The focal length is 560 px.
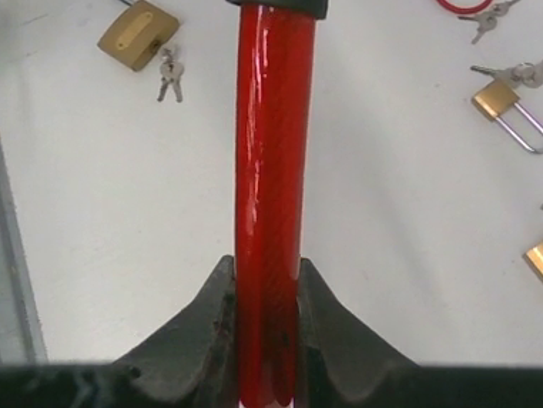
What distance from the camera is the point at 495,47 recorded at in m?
0.491

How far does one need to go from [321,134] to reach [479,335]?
20.9 centimetres

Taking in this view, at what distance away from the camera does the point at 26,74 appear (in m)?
0.559

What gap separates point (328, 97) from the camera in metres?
0.499

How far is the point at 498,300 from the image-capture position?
1.378 ft

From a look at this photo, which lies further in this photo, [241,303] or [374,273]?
[374,273]

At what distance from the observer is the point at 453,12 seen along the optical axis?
50.7 centimetres

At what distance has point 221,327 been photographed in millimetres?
96

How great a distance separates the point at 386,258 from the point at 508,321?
10.1cm

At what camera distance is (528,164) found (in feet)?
1.481

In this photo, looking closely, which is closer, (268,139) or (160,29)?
(268,139)

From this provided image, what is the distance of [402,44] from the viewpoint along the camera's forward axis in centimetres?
50.6

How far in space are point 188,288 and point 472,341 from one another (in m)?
0.226

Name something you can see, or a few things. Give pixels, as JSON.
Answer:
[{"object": "red cable lock", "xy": [272, 143]}]

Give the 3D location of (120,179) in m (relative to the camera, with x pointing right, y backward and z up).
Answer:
(-0.137, -0.503, 0.023)

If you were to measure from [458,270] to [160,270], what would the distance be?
0.795ft

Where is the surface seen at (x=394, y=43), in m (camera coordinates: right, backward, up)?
(0.113, -0.508, 0.147)

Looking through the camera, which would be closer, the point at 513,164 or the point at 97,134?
the point at 513,164
